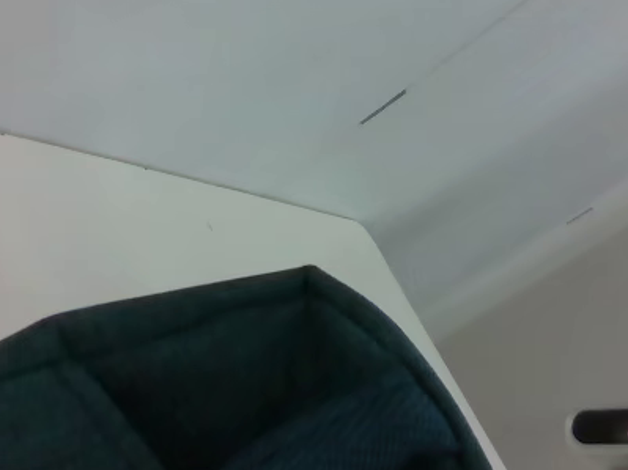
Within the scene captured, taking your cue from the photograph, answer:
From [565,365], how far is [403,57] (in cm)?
100.3

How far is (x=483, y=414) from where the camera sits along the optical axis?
61.62 inches

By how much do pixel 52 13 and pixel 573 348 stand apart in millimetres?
1249

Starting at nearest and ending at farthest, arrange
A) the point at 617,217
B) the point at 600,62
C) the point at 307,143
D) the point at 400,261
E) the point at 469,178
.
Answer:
the point at 307,143
the point at 600,62
the point at 469,178
the point at 400,261
the point at 617,217

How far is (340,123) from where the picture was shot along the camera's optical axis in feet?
2.312

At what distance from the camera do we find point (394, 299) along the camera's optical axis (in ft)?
2.946

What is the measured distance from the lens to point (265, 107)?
0.629 metres

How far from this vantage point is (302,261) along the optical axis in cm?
76.2

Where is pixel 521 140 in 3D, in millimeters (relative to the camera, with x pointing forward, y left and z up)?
(931, -200, 91)

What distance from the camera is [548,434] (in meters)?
1.531

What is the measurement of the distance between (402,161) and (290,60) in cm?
26.9

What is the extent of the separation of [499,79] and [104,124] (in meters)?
0.347

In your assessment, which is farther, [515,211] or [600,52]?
[515,211]

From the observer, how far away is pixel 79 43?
0.475 metres

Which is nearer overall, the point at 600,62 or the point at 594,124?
the point at 600,62

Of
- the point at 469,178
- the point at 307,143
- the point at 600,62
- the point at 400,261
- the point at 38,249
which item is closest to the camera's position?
the point at 38,249

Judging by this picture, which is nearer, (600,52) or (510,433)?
(600,52)

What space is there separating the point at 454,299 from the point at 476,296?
0.056m

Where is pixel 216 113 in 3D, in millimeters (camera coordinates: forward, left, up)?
(606, 62, 77)

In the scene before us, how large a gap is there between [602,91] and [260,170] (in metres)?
0.372

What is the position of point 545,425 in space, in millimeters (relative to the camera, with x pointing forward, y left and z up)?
(1534, -364, -301)

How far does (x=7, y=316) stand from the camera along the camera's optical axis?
0.430 metres

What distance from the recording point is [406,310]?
909 millimetres
